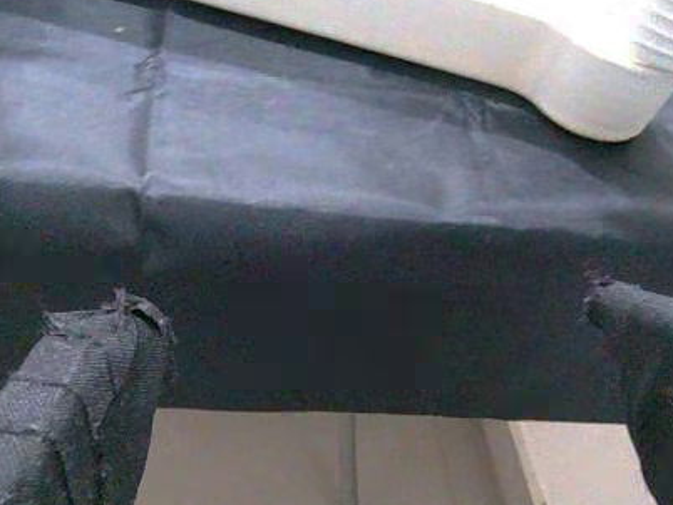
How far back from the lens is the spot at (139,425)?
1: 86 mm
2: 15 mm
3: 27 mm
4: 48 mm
1
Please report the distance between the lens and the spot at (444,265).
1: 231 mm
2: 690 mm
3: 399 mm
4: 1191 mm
1
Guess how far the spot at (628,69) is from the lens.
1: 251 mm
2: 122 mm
1
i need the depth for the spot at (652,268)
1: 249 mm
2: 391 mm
1
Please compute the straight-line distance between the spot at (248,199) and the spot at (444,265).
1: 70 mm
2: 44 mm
1
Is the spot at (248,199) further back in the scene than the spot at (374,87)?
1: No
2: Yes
1
